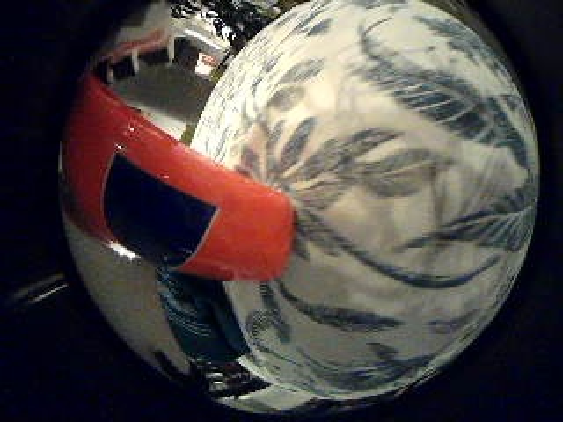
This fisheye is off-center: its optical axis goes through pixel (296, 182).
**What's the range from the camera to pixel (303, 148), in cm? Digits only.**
7.0

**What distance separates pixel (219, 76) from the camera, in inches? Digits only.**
93.2

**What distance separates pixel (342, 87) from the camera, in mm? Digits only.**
60

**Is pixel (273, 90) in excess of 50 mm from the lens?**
yes

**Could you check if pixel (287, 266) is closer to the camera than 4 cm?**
no

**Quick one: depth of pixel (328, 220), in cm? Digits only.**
5.5

